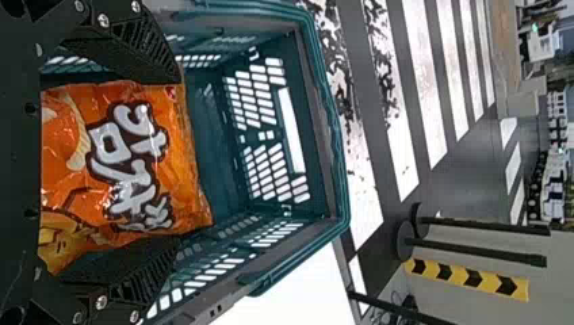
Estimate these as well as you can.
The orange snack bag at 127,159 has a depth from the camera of 22 cm.
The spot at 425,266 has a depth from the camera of 229 cm.
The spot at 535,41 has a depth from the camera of 652 cm.
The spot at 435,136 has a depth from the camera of 300 cm.
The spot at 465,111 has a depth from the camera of 378 cm.
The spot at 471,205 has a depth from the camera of 390 cm.
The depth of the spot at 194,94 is 35 cm.
